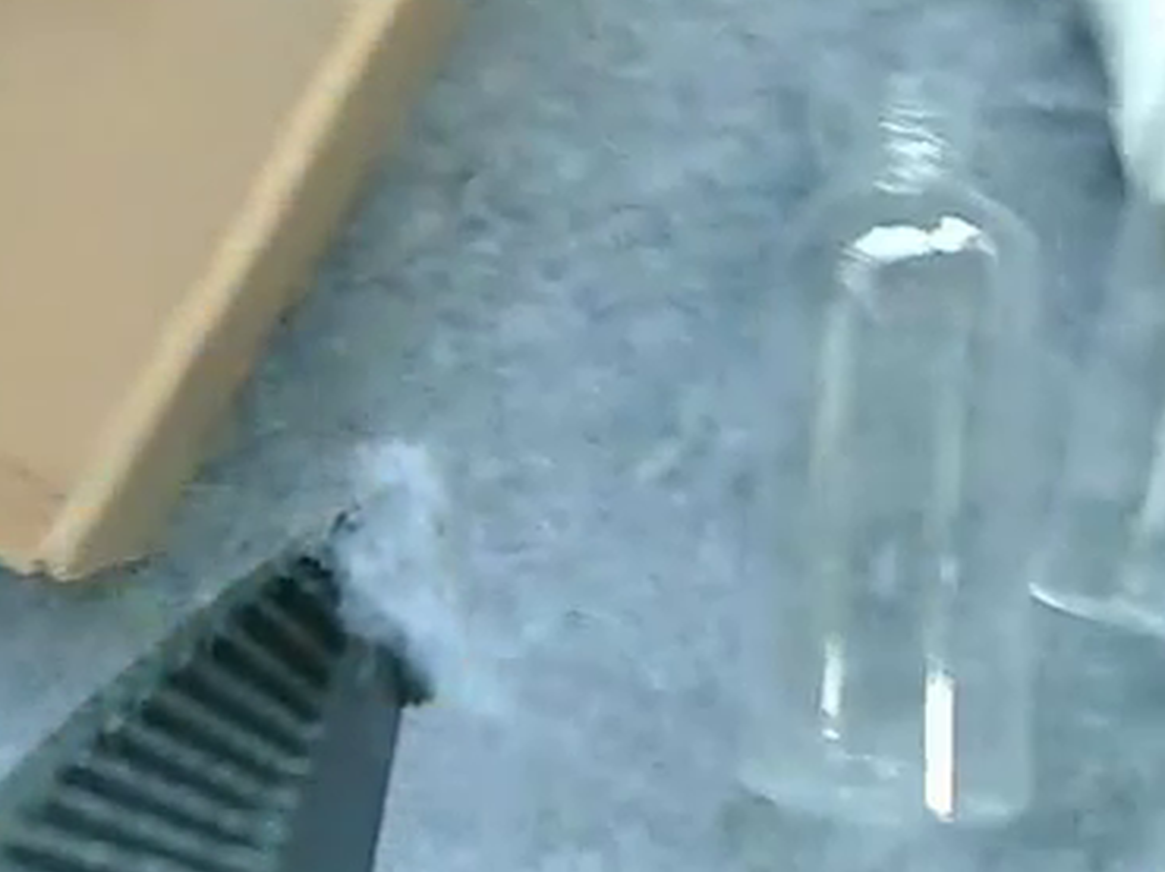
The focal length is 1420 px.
Okay, and how long is the bottle @ (892, 668)?
Options: 5 inches | 2 inches | 1 inch | 3 inches
=> 5 inches
For a 4 inches opening, is the bottle @ (892, 668) narrow enough?
Options: No | Yes
=> Yes
What's the depth of the bottle @ (892, 668) in this frame?
Options: 19 inches | 2 inches | 9 inches | 4 inches
=> 9 inches
